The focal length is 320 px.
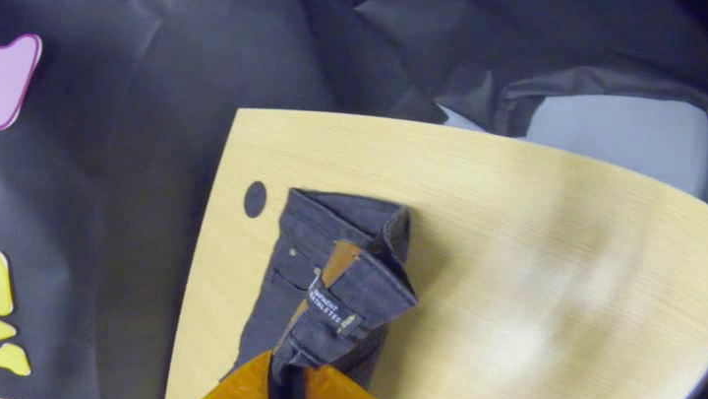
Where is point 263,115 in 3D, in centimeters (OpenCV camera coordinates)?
(-14.0, -15.4, 47.4)

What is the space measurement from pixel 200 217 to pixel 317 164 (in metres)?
0.31

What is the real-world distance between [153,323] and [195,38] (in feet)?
2.10

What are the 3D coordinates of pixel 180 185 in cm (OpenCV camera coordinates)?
(-30.4, -3.2, 49.8)

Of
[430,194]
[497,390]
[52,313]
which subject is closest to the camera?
[497,390]

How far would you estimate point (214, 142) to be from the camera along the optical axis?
529mm

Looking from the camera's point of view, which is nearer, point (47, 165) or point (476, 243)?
point (476, 243)

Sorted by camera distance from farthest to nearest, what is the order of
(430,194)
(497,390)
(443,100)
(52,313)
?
(443,100) → (52,313) → (430,194) → (497,390)

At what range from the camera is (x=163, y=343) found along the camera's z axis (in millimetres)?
533

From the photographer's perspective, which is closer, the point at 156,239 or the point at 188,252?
the point at 156,239

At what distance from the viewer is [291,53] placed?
55.1 cm

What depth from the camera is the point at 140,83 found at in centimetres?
39.3

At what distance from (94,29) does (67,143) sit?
222 millimetres

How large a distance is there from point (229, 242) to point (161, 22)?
0.45m

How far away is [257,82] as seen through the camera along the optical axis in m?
0.54

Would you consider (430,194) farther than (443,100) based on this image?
No

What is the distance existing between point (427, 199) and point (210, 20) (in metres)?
0.49

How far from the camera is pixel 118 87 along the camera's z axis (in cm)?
36.6

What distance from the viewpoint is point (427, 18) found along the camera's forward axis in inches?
25.45

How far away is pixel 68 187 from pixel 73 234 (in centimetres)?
9.1

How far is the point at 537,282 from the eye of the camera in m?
0.20

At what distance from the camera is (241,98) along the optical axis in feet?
1.75

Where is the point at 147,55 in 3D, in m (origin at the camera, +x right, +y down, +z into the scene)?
(-0.317, -0.282, 0.386)
